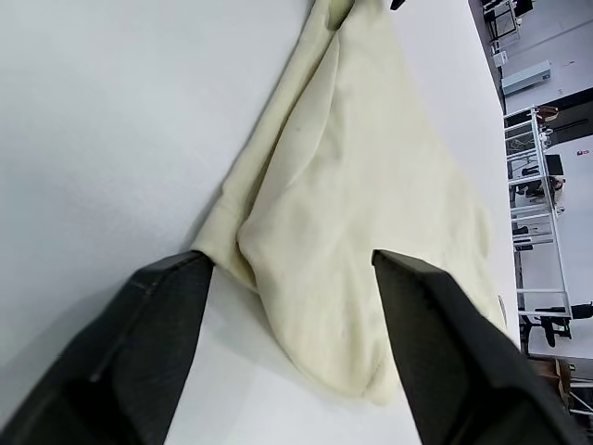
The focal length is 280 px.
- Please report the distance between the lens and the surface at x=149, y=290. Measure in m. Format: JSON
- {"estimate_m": 0.06}
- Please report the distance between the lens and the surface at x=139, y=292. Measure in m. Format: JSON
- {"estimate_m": 0.06}
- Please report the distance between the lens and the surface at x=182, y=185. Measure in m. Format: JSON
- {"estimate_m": 0.10}
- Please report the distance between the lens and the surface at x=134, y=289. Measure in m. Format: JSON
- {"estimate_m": 0.06}
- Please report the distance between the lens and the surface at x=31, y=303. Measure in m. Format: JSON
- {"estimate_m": 0.07}
